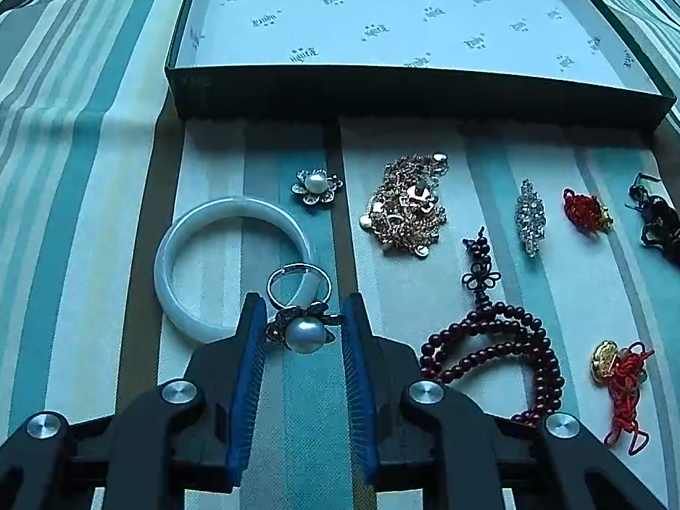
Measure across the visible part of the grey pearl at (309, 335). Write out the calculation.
Physical size ≈ 1.2 cm
Endpoints: (285, 332), (329, 338)
Size in the image = √((329 − 285)² + (338 − 332)²) = 44 px
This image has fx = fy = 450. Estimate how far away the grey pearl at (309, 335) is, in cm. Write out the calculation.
Depth = focal length × physical size ÷ size in the image = 450 × 1.2 ÷ 44 = 12.3 cm
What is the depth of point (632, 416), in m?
0.138
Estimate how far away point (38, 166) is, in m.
0.218
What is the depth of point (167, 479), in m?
0.056
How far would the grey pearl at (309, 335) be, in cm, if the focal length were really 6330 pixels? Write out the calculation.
Depth = focal length × physical size ÷ size in the image = 6330 × 1.2 ÷ 44 = 172.6 cm
